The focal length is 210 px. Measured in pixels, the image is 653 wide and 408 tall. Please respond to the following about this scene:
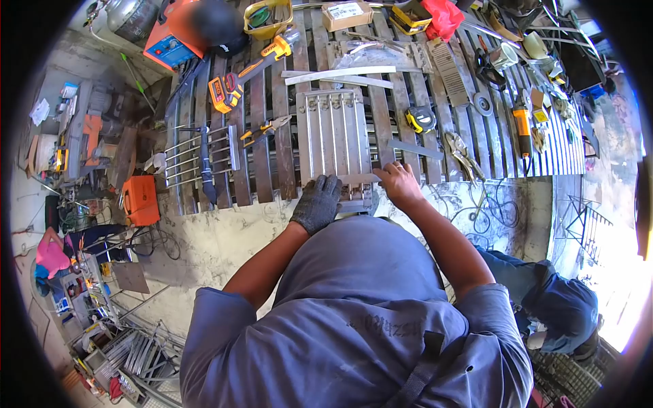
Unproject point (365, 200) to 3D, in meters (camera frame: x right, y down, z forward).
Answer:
(0.101, -0.023, 0.612)

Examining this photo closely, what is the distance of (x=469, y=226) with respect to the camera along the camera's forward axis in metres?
1.518

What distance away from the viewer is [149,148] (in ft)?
4.545

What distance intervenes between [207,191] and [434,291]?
0.667 m

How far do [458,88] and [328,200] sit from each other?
60.2 cm

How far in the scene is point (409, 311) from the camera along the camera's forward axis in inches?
9.69

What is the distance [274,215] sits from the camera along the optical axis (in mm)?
1523

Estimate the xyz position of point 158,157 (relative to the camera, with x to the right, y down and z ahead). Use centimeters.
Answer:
(-140.7, -41.8, 122.3)

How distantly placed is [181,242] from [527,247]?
349.7cm

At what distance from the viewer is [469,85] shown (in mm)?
550

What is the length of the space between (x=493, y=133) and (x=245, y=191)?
3.024ft

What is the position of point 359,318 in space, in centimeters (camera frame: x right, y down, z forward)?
(3.7, 14.4, 24.6)

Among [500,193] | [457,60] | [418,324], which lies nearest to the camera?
[418,324]

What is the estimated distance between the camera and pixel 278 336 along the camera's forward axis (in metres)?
0.204

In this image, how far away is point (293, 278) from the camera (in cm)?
37.3

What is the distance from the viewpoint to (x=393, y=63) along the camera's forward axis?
55.1cm

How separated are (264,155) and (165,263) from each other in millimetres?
1998

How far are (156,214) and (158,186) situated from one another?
0.410 meters

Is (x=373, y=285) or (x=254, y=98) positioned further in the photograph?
(x=254, y=98)

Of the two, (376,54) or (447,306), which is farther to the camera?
(376,54)

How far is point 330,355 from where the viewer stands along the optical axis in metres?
0.184

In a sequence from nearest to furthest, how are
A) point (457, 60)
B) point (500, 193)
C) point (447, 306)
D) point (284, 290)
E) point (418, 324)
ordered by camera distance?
point (418, 324) < point (447, 306) < point (284, 290) < point (457, 60) < point (500, 193)

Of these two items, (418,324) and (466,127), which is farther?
(466,127)
